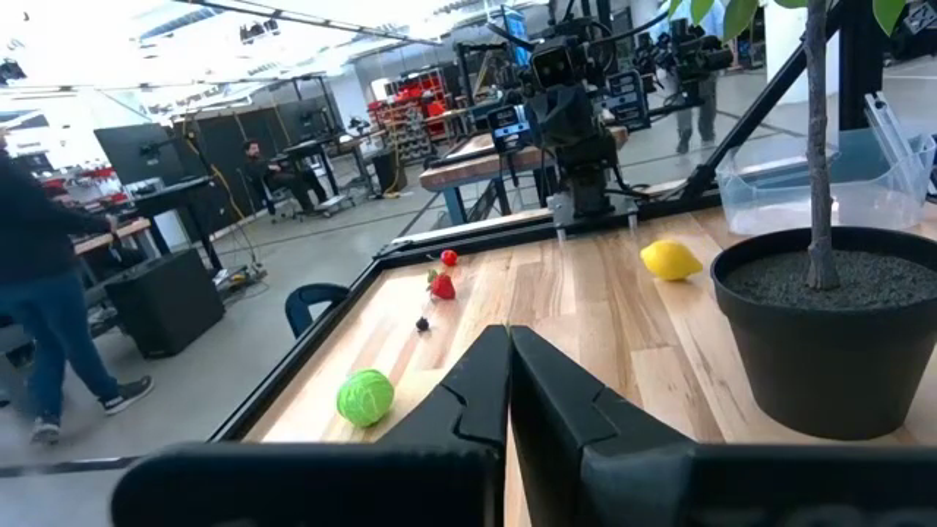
jaw tip to the lemon distance: 17.6 inches.
jaw tip to the black pot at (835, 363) distance: 9.1 inches.
